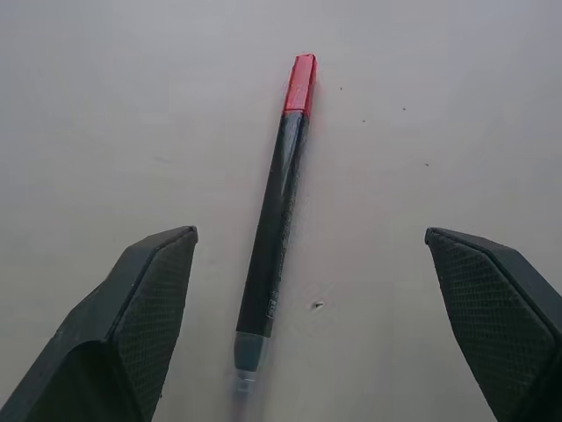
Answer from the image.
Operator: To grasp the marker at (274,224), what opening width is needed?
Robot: Looks like 1.0 cm.
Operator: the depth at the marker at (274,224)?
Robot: Depth: 12.0 cm.
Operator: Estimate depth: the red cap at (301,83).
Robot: Roughly 14.5 cm from the viewpoint.
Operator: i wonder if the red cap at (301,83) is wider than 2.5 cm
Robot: No.
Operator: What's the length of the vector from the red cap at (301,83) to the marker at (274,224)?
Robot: Estimated: 6.4 cm.
